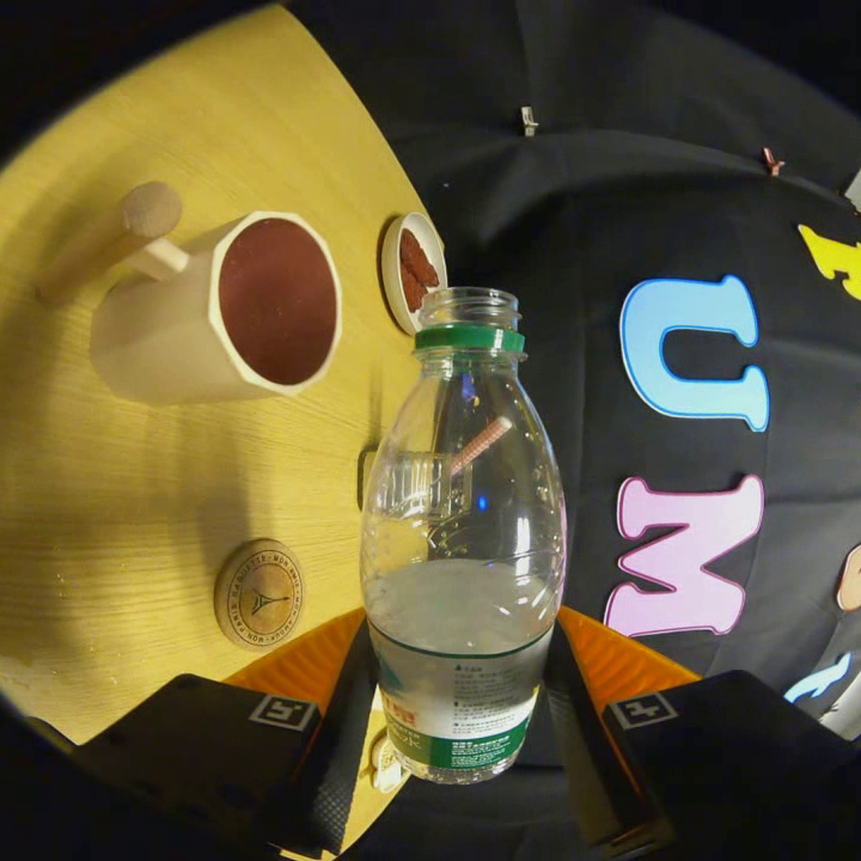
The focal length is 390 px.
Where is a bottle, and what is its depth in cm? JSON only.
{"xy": [462, 542], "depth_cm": 9.5}
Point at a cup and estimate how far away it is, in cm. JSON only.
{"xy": [223, 333], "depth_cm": 8.0}
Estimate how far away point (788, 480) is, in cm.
54.1
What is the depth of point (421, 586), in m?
0.096
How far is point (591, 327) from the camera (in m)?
0.633
